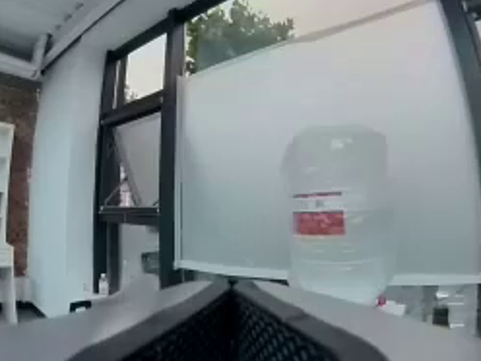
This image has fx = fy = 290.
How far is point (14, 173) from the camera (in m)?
2.649
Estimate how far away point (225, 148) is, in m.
1.673
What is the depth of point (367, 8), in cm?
128.3
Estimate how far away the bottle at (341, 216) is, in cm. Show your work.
Real span ≈ 24.0 cm
Endpoints: (289, 220), (390, 213)
Span in pixels = √((390 − 289)² + (220 − 213)²) = 101 px
Distance = focal length × real span ÷ span in pixels = 290 × 24.0 ÷ 101 = 68.9 cm
